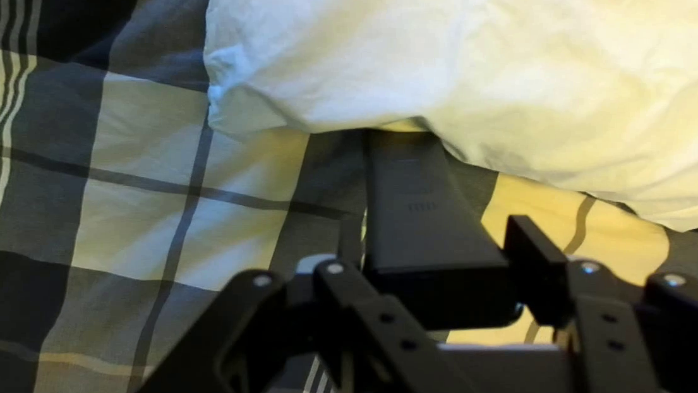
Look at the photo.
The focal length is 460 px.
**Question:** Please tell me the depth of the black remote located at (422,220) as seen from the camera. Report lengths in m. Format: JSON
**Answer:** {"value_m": 0.172}

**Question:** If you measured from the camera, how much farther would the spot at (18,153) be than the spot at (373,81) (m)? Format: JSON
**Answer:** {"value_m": 0.067}

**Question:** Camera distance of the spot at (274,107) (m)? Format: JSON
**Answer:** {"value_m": 0.302}

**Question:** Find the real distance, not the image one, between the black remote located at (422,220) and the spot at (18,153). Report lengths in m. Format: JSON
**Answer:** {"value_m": 0.332}

